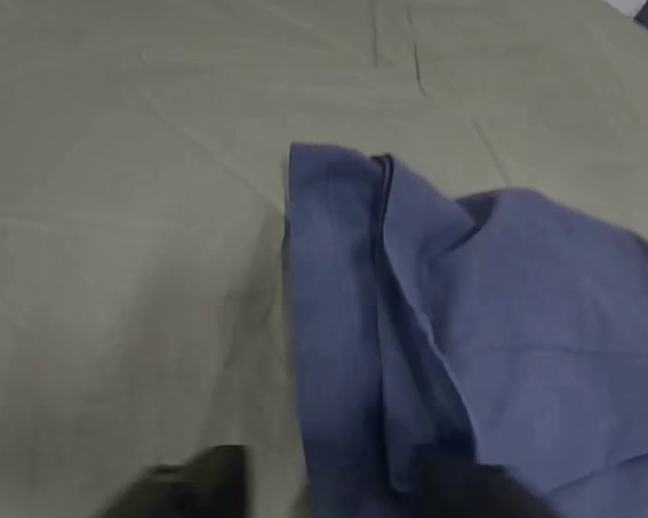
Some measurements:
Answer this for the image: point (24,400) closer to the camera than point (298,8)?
yes
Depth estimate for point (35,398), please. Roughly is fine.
approx. 13 cm
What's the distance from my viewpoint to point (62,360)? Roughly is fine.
approx. 14 cm
